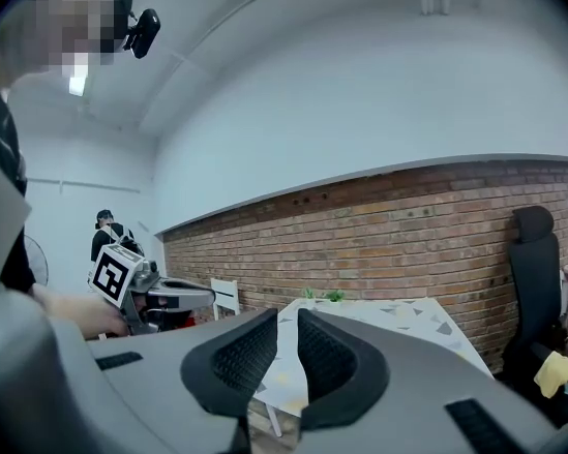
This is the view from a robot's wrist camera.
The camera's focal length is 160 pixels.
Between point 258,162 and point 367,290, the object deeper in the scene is point 258,162.
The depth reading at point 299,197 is 39.0 in.
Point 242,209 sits 48.7 in from the camera.
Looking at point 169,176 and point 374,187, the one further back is point 169,176.
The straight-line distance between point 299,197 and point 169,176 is 73.2 in.
